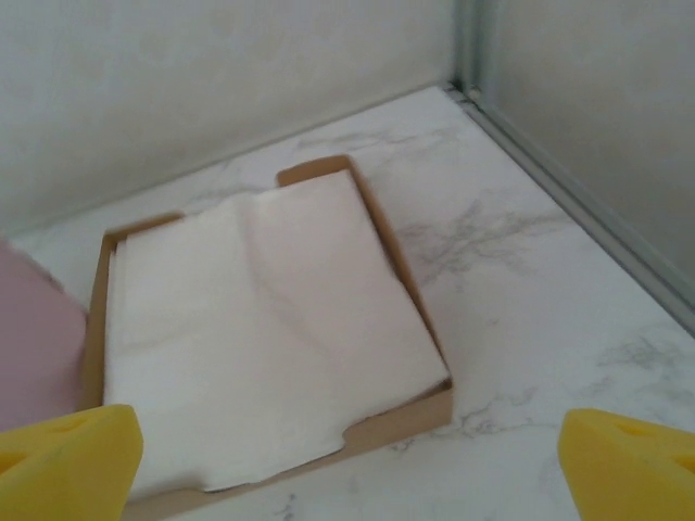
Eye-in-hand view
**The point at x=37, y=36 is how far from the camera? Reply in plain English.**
The camera's distance to the point at x=37, y=36 comes out to 353 millimeters.

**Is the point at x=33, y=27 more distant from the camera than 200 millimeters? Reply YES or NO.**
YES.

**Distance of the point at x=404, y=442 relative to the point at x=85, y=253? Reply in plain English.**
Between the point at x=85, y=253 and the point at x=404, y=442, the distance is 349 millimeters.

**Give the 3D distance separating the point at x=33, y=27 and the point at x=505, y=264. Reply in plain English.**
In the real scene, the point at x=33, y=27 and the point at x=505, y=264 are separated by 425 millimeters, point to point.

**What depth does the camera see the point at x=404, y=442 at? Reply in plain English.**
The estimated depth of the point at x=404, y=442 from the camera is 258 millimeters.

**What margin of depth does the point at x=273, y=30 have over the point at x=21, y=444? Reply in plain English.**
Along the optical axis, the point at x=273, y=30 is offset behind the point at x=21, y=444 by 340 millimeters.

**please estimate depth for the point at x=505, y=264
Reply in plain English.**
Seen from the camera, the point at x=505, y=264 lies at a depth of 325 millimeters.

